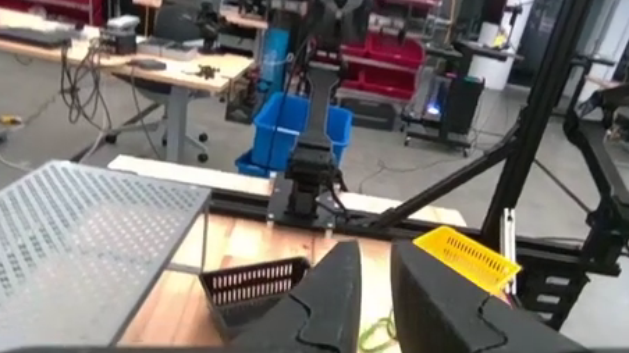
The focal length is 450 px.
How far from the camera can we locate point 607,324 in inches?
80.95

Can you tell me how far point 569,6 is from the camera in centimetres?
68.3

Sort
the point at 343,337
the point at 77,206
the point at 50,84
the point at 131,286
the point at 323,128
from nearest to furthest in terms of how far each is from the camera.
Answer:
the point at 343,337 → the point at 131,286 → the point at 77,206 → the point at 323,128 → the point at 50,84

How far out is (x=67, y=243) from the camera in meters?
0.45

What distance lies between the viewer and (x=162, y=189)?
580mm

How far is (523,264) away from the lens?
0.84 meters

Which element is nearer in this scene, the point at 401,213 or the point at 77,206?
the point at 77,206

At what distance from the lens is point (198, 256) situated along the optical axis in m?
0.69

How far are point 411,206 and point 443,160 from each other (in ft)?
8.99

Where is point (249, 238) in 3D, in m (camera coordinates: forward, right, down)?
(0.758, -0.107, 0.104)

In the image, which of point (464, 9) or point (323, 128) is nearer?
point (323, 128)

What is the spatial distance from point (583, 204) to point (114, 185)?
10.841 feet

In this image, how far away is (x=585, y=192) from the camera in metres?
3.34

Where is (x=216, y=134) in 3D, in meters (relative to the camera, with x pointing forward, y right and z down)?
(3.149, -0.672, -0.292)

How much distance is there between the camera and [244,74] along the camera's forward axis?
6.728 feet

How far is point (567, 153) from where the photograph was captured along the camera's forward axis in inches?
161.65

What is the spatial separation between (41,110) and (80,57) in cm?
156.6

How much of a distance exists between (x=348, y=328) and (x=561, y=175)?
4.04m

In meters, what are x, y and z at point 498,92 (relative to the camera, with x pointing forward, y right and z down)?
(4.540, 1.893, -0.864)

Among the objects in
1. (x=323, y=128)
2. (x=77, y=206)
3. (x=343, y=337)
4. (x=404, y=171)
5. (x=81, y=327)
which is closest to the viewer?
(x=343, y=337)

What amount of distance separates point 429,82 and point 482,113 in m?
0.93

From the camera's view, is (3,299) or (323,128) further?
(323,128)

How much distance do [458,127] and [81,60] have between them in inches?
108.54
